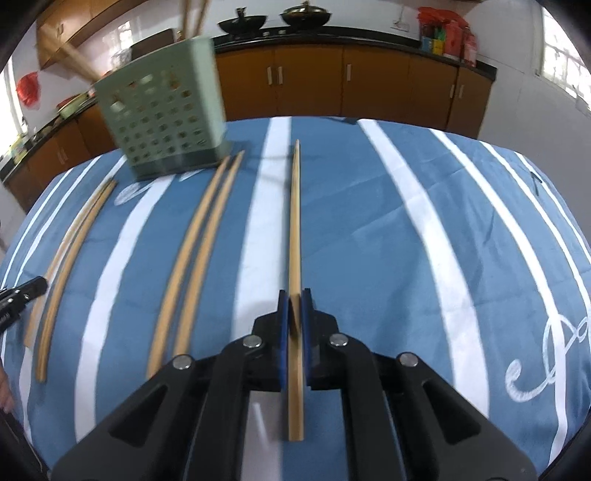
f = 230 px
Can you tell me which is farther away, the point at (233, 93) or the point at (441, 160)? The point at (233, 93), it's more distant.
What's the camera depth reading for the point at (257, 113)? The camera is 118.8 centimetres from the point at (257, 113).
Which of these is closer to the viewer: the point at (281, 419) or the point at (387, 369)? Looks like the point at (387, 369).
